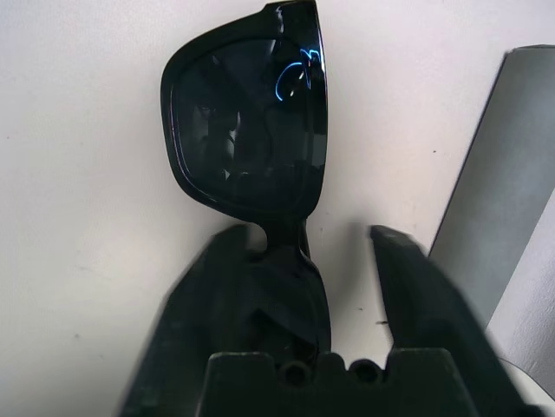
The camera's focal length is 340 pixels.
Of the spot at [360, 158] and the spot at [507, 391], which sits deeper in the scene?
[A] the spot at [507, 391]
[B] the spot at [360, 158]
[B] the spot at [360, 158]
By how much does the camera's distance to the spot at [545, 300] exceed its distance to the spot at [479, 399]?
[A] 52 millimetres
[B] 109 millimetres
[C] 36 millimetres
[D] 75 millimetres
[B] 109 millimetres
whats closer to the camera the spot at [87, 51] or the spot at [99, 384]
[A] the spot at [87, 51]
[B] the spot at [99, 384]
[A] the spot at [87, 51]
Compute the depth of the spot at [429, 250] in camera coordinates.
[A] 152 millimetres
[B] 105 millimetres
[A] 152 millimetres
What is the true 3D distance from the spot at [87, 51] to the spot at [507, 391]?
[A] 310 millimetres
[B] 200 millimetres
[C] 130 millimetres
[C] 130 millimetres
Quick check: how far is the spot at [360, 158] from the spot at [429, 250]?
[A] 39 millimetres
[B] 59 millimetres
[B] 59 millimetres
